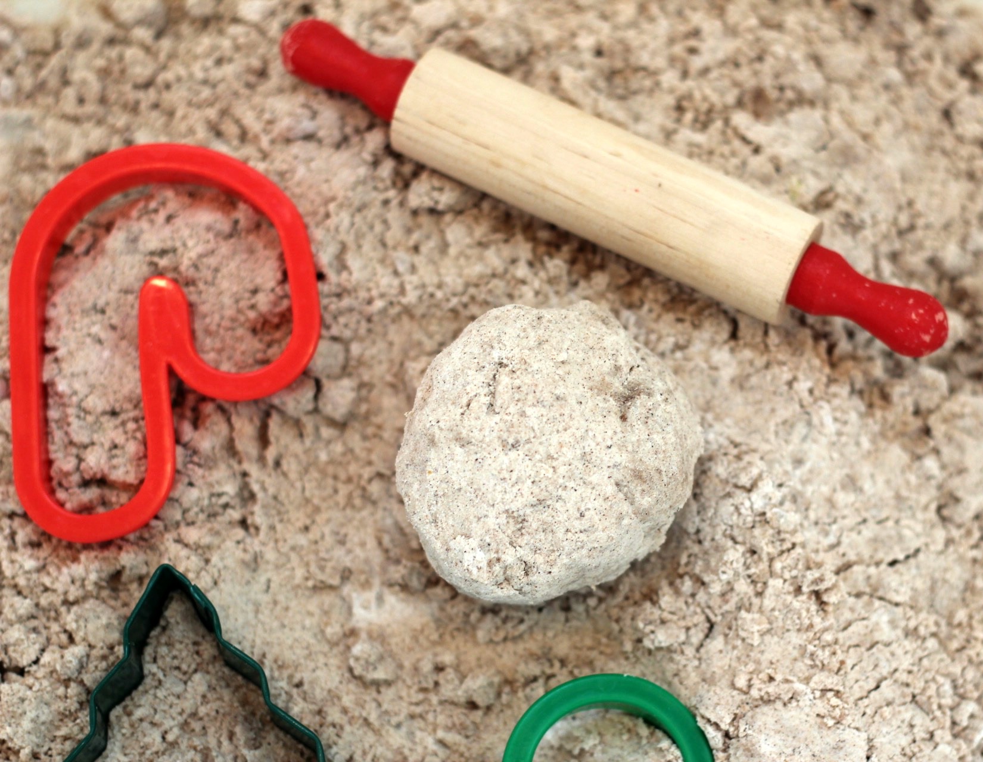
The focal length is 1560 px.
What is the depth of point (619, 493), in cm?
36.2
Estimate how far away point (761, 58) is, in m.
0.432
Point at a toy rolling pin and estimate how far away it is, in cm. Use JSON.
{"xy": [609, 187], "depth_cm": 39.6}
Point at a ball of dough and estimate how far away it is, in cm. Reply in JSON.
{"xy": [544, 455], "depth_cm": 36.0}
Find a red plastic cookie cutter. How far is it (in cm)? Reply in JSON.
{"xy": [151, 326], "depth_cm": 39.6}
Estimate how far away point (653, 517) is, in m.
0.369
